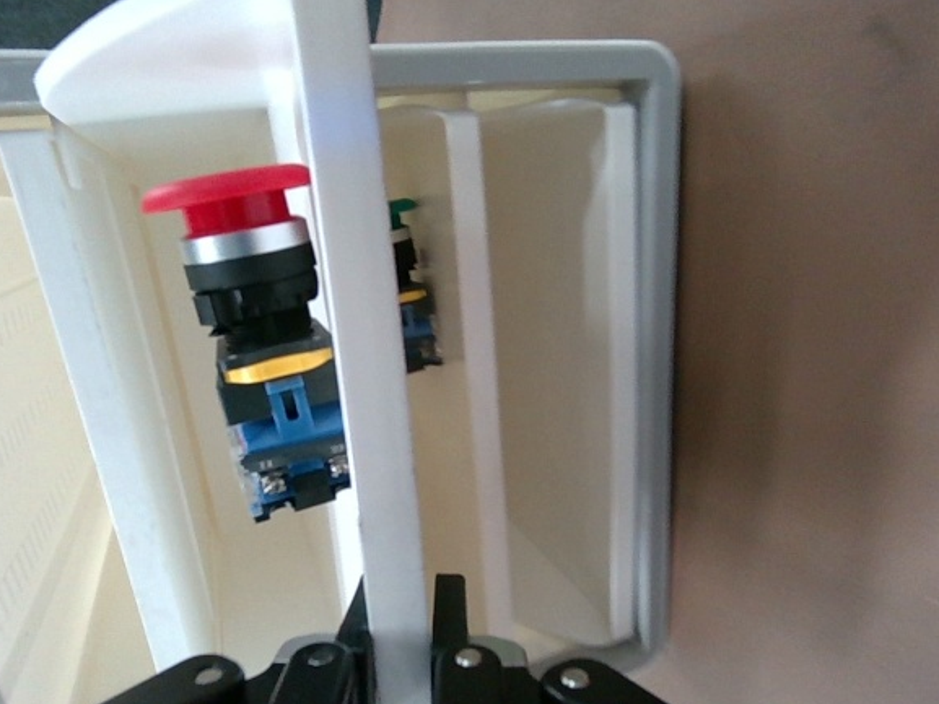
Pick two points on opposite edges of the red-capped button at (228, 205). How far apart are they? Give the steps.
Actual size: about 1.2 cm
Edge pixels: (222, 172), (233, 231)
Apparent size = sqrt((233 - 222)^2 + (231 - 172)^2) = 60 px
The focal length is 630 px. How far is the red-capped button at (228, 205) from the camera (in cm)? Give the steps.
Distance from the camera = focal length * actual size / apparent size = 630 * 1.2 / 60 = 12.6 cm
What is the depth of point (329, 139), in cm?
10.1
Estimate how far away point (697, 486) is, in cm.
27.1
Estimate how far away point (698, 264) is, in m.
0.25
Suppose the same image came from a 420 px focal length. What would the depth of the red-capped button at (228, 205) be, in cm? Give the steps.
Distance from the camera = focal length * actual size / apparent size = 420 * 1.2 / 60 = 8.4 cm
